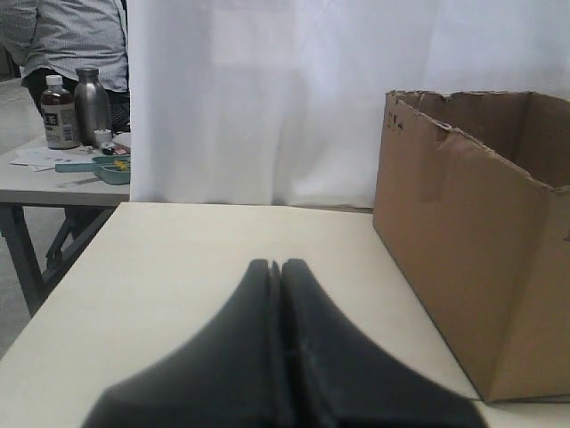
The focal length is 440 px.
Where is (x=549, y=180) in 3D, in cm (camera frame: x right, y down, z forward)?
(33.0, -1.7, 55.0)

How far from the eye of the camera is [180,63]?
623 millimetres

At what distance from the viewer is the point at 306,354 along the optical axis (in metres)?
0.07

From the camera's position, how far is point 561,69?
63.3 cm

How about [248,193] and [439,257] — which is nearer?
[439,257]

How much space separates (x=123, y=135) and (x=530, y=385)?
3.135 feet

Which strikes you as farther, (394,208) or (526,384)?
(394,208)

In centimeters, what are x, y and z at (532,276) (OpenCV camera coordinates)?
(17.3, 5.7, 30.8)

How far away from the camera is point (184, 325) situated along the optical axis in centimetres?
44.1

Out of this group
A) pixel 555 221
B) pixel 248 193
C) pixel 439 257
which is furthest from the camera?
pixel 248 193

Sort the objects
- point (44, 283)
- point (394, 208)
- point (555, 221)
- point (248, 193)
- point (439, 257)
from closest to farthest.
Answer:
point (555, 221)
point (439, 257)
point (394, 208)
point (248, 193)
point (44, 283)

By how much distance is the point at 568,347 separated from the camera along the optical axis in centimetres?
33.7

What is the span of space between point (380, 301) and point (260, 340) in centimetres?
43.5

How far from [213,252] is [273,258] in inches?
3.14

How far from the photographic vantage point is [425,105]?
0.58 metres

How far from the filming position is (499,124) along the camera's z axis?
23.52 inches

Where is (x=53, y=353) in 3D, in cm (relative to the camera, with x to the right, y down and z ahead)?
(-20.9, 14.5, 40.3)

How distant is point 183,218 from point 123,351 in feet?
0.89

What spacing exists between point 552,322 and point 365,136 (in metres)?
0.40

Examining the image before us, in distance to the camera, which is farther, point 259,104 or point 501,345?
point 259,104

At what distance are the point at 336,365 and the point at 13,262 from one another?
95.7 cm

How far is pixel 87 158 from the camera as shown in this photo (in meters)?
0.91

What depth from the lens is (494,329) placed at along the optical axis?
1.138 feet
